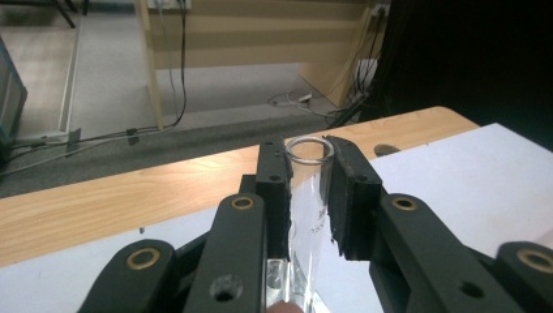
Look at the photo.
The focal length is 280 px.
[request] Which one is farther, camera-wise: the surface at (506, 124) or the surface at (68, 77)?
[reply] the surface at (68, 77)
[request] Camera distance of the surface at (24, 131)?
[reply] 1.38 m
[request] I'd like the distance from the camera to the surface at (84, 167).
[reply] 1.25 m
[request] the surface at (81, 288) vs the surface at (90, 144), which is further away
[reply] the surface at (90, 144)
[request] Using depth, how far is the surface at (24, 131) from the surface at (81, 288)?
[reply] 1.62 m
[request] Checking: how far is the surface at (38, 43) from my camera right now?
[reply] 2.23 m
